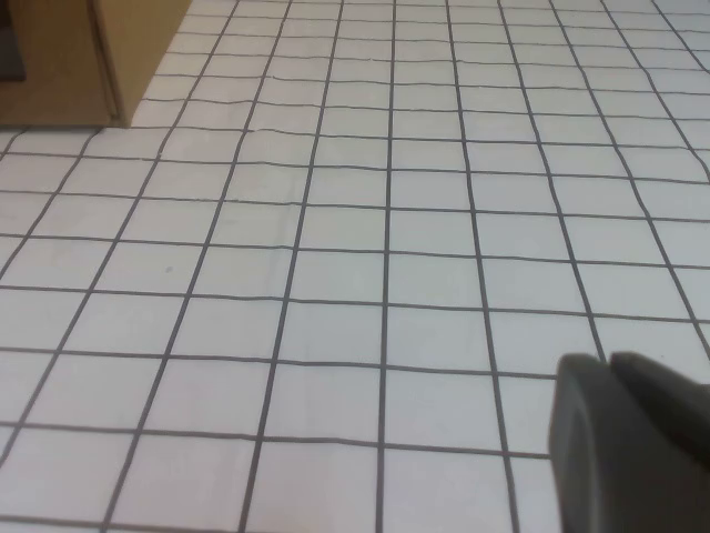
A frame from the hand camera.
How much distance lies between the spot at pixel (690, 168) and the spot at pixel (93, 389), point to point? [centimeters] 34.8 centimeters.
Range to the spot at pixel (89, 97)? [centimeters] 40.6 centimeters.
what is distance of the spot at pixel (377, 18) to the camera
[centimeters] 56.5 centimeters.
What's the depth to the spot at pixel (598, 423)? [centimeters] 8.2 centimeters.
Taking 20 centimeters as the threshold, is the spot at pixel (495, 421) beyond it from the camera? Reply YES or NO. YES.
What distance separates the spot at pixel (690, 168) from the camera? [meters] 0.399 meters.
